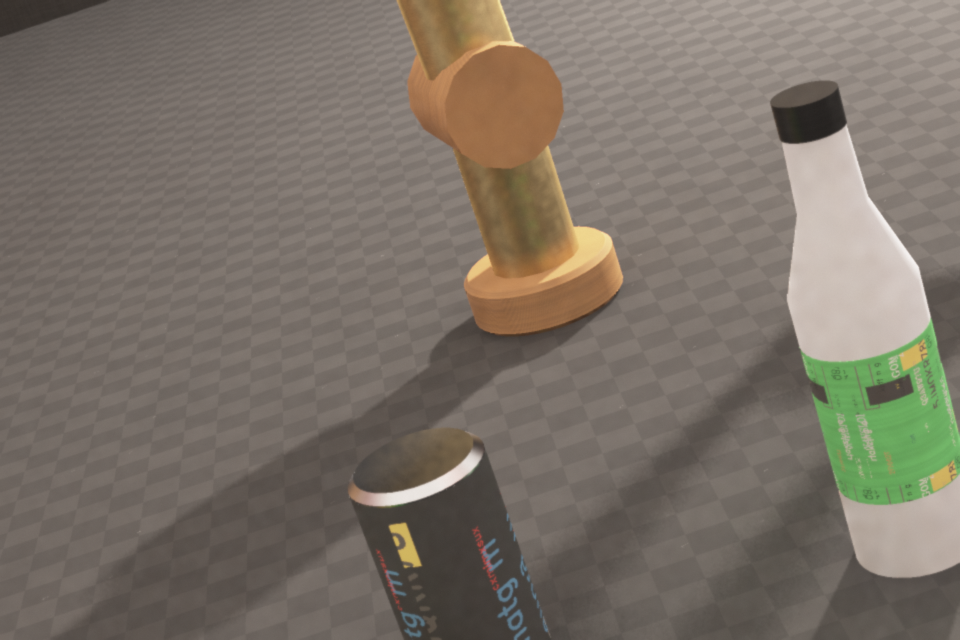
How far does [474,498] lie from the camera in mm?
852

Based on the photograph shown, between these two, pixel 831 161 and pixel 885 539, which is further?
pixel 885 539

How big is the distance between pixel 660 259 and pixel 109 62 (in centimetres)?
148.3

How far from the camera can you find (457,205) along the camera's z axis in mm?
1587

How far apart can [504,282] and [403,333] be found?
0.106 meters

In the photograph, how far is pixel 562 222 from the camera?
128.5 centimetres

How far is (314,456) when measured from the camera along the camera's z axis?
1.212 m

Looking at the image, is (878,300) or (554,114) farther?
(554,114)

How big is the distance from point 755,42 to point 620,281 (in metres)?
0.528

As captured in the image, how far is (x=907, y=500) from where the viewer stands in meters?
0.863

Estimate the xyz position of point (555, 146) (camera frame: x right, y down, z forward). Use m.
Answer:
(0.066, -0.151, 1.652)

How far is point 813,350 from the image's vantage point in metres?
0.850

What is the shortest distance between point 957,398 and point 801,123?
0.272 meters

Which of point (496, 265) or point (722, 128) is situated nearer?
point (496, 265)

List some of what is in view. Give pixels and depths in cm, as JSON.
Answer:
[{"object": "bottle", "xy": [868, 350], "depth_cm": 83.5}]

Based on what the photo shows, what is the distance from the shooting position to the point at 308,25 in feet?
8.030

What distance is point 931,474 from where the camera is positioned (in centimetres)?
86.1

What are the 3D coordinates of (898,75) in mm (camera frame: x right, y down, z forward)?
(340, -199, 1542)
